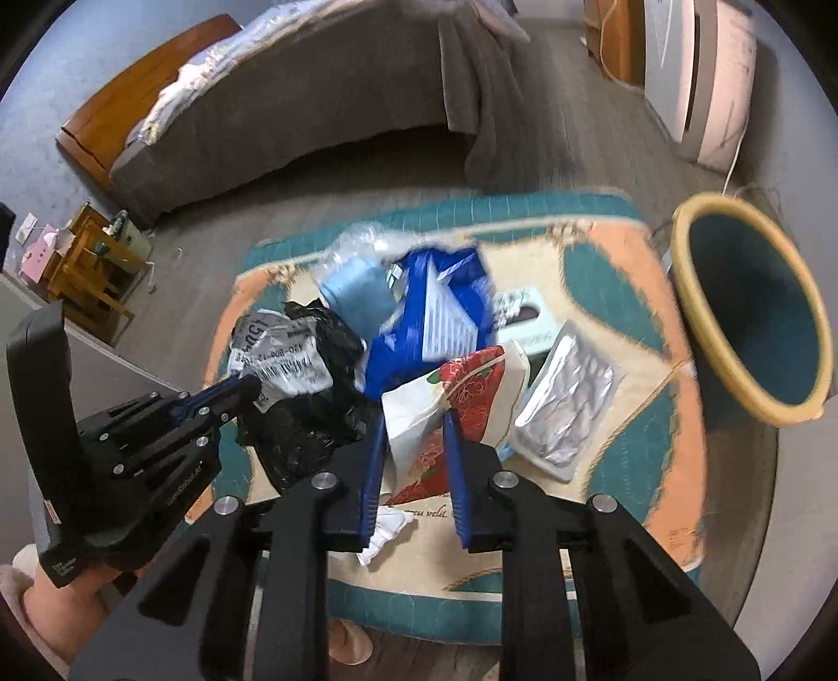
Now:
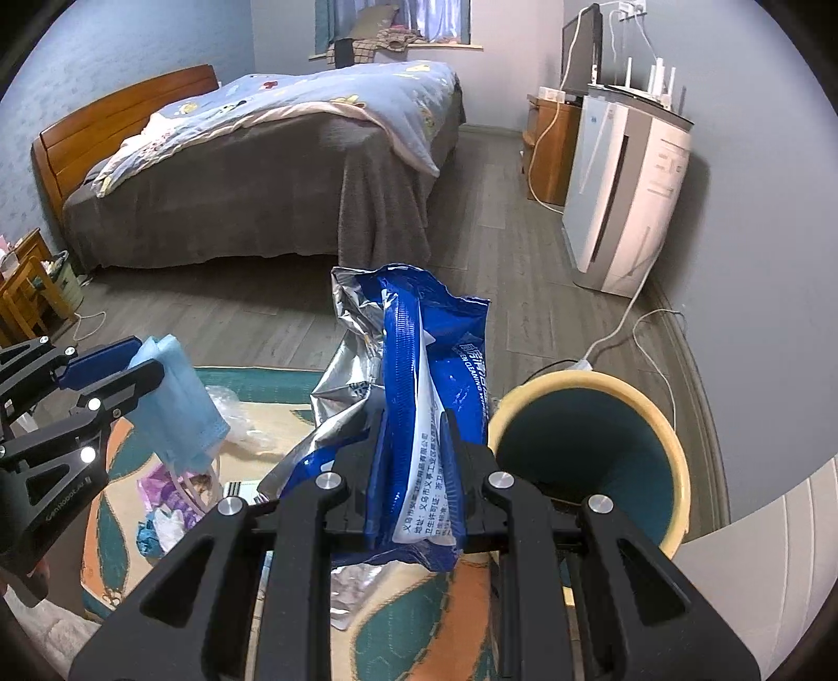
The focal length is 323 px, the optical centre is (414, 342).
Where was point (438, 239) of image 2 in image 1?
[528, 113]
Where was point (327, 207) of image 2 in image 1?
[423, 76]
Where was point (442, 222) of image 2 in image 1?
[527, 99]
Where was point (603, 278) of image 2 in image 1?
[698, 149]
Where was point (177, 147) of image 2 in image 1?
[233, 65]
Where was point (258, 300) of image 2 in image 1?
[355, 187]
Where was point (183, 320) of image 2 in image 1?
[271, 223]
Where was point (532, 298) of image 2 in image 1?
[636, 163]
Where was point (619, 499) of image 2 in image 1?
[764, 345]
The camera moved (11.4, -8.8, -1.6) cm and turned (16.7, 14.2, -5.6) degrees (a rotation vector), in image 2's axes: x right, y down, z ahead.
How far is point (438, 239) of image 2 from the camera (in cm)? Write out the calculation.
Same point in image 1: (528, 113)
Lens distortion: too large to triangulate
Estimated depth ~ 104.9 cm
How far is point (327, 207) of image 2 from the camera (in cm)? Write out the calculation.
Same point in image 1: (423, 76)
Lens distortion: too large to triangulate
Estimated depth ~ 63.0 cm
